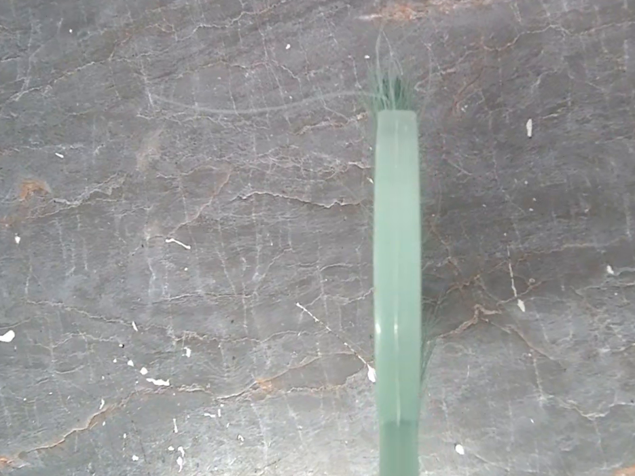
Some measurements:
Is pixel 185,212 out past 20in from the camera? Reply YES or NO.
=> NO
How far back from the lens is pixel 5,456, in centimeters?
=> roughly 29.3cm
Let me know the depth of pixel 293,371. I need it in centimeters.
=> roughly 25.2cm
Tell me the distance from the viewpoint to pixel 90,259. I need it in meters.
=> roughly 0.294m
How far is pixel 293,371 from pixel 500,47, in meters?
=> roughly 0.201m
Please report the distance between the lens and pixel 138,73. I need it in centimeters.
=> roughly 30.0cm
